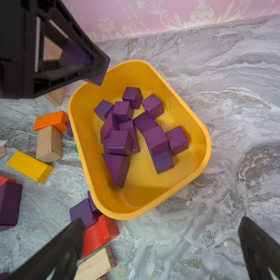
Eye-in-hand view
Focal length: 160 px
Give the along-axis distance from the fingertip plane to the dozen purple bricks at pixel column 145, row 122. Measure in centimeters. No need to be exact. about 20 centimeters
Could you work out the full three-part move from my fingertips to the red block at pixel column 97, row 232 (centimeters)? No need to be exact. left 9 centimeters, down 12 centimeters and forward 8 centimeters
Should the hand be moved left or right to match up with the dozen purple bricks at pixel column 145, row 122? left
